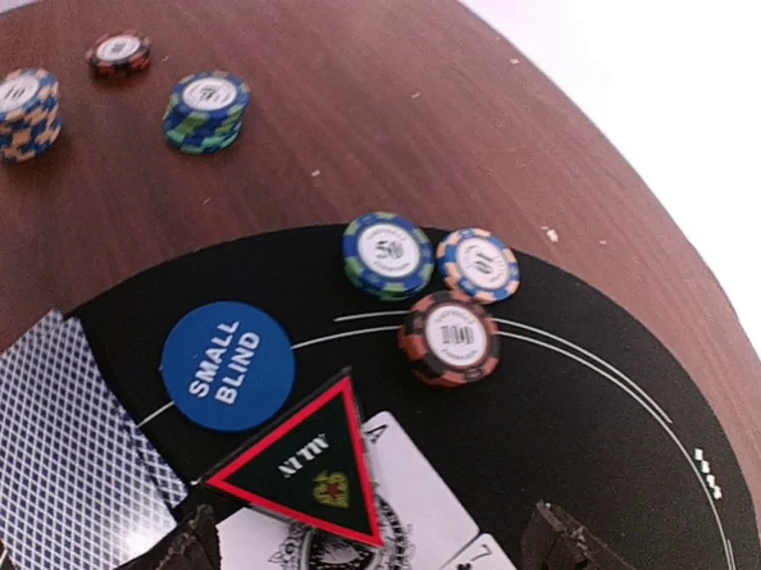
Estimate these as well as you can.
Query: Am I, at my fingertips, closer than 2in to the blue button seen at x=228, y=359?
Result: no
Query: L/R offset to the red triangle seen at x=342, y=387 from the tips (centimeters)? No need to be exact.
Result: 1cm to the left
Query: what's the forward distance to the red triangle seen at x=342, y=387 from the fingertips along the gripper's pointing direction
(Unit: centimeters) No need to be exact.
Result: 6cm
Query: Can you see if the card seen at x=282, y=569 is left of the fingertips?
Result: yes
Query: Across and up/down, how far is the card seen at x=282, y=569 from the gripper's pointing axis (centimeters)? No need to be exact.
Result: 3cm to the left, 4cm down
